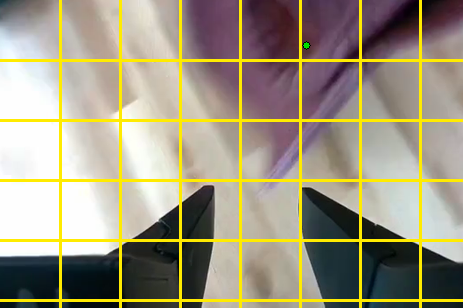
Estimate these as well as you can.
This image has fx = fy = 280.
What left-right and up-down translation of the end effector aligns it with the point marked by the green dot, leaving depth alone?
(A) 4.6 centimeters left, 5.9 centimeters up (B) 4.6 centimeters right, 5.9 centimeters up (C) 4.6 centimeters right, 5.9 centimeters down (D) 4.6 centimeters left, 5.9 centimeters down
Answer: (B)
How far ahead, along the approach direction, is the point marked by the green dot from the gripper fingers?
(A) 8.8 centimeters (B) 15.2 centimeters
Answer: (B)
